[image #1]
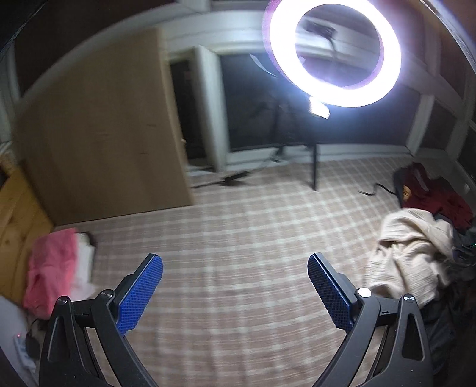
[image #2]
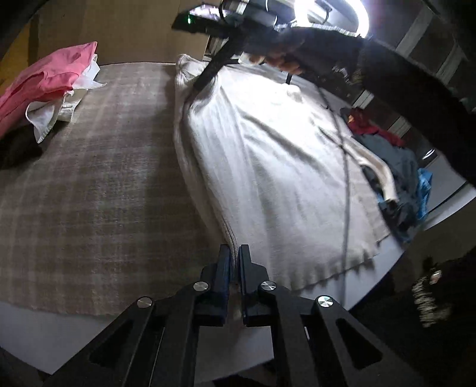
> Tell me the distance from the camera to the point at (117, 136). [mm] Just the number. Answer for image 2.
202
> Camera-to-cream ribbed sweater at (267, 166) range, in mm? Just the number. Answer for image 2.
256
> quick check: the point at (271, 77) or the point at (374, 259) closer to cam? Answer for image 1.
point at (374, 259)
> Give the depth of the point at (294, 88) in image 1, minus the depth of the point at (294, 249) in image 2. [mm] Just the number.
209
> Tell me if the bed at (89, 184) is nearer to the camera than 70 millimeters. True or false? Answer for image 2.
false
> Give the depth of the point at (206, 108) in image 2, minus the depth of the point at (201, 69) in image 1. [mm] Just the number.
-53
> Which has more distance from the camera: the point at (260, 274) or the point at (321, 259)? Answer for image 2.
point at (321, 259)
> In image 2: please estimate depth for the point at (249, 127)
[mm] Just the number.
296
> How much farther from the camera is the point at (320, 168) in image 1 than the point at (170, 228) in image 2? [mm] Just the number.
320
